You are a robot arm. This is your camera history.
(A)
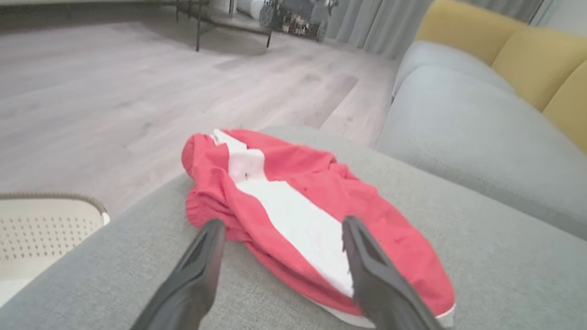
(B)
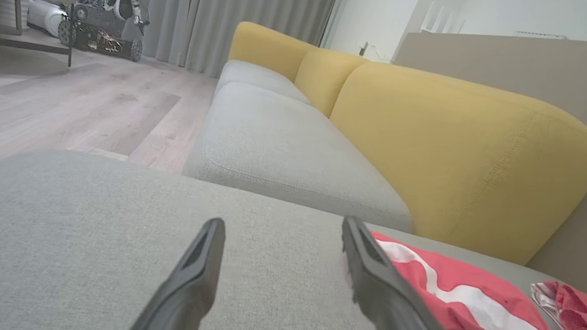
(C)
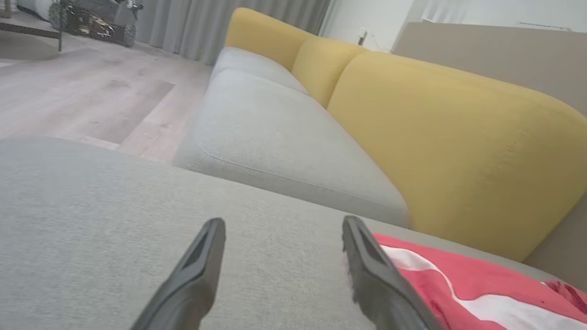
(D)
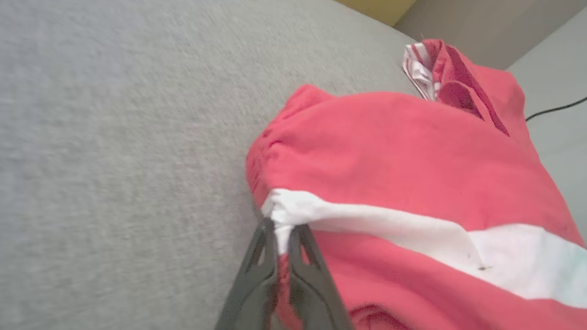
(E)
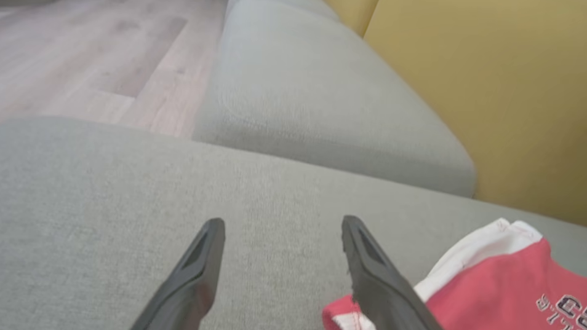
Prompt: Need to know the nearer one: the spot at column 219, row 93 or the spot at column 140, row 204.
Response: The spot at column 140, row 204.

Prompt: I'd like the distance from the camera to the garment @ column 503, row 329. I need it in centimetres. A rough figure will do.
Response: 20 cm.

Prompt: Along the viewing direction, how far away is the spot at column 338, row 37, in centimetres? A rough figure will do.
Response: 105 cm.

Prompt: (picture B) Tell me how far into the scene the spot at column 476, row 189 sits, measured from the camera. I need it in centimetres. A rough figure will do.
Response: 69 cm.

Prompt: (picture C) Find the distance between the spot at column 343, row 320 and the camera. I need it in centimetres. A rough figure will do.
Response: 26 cm.

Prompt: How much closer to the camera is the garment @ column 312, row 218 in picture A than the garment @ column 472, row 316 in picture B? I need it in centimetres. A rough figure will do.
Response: 4 cm.

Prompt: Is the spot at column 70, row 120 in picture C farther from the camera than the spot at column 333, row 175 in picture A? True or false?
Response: True.

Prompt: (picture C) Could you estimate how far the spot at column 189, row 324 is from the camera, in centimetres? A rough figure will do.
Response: 7 cm.

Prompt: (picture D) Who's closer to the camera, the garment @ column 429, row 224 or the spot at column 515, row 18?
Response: The garment @ column 429, row 224.

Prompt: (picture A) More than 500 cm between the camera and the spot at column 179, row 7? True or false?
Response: False.

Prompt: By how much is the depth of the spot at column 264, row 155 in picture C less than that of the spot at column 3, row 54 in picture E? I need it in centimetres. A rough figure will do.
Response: 42 cm.

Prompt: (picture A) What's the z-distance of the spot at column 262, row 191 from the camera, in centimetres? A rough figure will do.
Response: 26 cm.

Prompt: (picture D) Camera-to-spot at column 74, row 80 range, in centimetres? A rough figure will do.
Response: 11 cm.

